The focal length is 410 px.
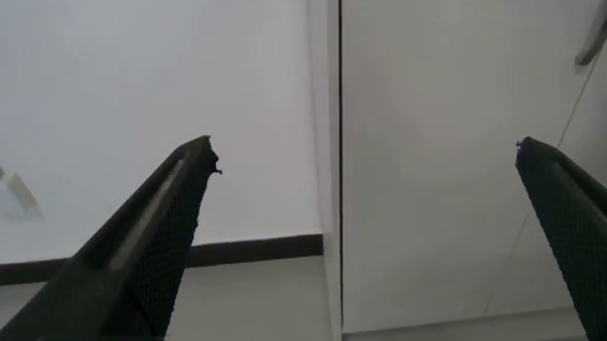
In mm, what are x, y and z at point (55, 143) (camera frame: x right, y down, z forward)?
(-445, -50, 757)

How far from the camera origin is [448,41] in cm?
36.7

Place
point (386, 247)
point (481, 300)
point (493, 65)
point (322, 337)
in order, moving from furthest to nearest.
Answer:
point (322, 337)
point (481, 300)
point (386, 247)
point (493, 65)

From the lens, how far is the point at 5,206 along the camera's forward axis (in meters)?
0.807

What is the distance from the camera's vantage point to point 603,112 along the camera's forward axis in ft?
1.425

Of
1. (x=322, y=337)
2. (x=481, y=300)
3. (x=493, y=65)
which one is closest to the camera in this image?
(x=493, y=65)

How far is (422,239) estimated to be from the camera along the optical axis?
557 mm

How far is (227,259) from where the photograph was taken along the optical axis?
3.199 feet

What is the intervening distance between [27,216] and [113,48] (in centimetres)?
43.3

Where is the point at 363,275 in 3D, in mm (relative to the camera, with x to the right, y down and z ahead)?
(90, 158, 602)

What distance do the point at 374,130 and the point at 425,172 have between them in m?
0.095

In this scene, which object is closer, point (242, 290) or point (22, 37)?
point (22, 37)

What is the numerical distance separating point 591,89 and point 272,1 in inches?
17.91

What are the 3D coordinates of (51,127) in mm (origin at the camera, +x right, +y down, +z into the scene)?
(-439, -77, 736)

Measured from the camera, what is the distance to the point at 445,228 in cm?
54.4

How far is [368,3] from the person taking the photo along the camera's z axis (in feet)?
1.109

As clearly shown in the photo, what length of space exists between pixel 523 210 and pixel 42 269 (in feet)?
3.235

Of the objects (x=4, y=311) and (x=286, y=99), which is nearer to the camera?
(x=286, y=99)

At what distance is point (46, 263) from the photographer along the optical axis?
0.935m

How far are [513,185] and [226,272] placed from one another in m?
0.691

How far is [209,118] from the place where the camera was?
0.742 m

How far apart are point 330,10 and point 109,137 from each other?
564 millimetres
